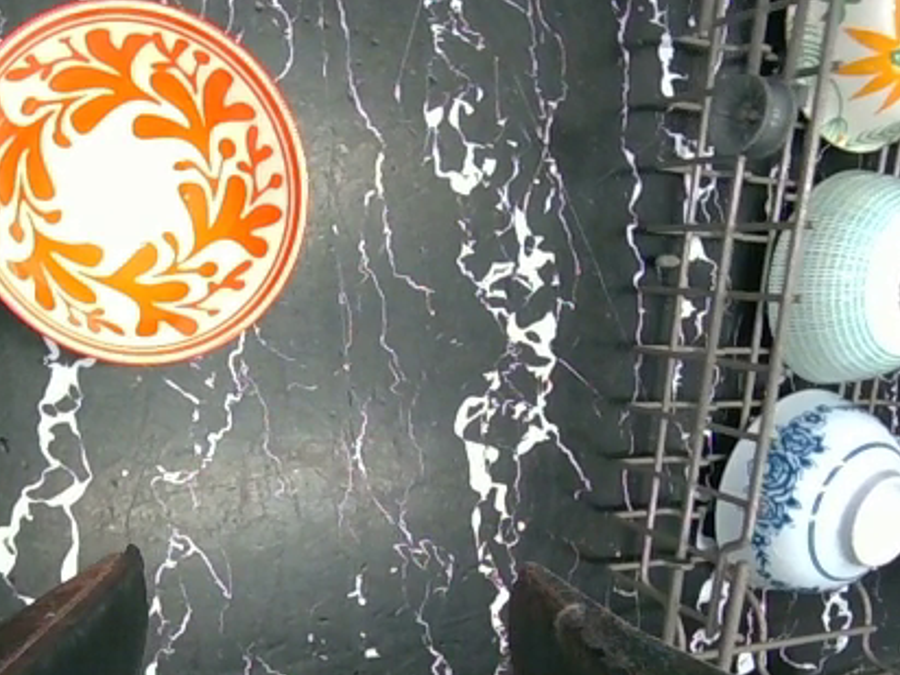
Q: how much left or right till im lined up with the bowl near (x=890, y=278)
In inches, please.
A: 10.6 inches right
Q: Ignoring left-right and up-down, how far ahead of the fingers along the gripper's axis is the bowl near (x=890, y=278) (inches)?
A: 9.9 inches
